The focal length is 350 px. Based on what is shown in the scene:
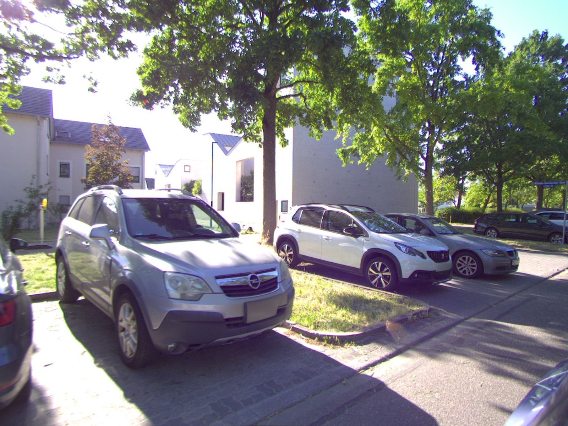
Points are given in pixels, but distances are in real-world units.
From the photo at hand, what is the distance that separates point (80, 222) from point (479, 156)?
25.5m

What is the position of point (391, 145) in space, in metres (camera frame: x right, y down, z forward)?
(5.95, -3.60, 19.91)

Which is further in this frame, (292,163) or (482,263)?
(292,163)

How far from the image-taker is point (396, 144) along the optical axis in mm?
19355

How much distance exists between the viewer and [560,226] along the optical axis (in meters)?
17.1

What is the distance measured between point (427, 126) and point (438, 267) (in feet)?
51.2

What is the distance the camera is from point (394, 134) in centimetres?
1934

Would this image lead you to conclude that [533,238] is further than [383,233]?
Yes

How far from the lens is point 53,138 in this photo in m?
29.5

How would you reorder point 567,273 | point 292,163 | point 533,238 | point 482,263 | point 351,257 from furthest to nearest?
point 292,163 → point 533,238 → point 567,273 → point 482,263 → point 351,257

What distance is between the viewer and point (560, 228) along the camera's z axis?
1709cm

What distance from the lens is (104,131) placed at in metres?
24.3

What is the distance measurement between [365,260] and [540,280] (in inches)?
170

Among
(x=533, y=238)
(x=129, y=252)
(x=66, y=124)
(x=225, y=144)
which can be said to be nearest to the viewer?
(x=129, y=252)

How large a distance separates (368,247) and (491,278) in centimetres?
335

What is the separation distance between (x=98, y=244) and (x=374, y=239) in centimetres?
483

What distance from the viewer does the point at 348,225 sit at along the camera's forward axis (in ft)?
23.8

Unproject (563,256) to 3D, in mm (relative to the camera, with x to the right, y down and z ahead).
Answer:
(9609, 1429, 12744)

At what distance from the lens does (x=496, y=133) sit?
25.4 metres

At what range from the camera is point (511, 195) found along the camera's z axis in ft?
160

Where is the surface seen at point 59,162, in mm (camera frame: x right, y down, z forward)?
(-19806, -4256, 29955)

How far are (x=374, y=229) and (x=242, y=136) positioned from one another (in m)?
9.72
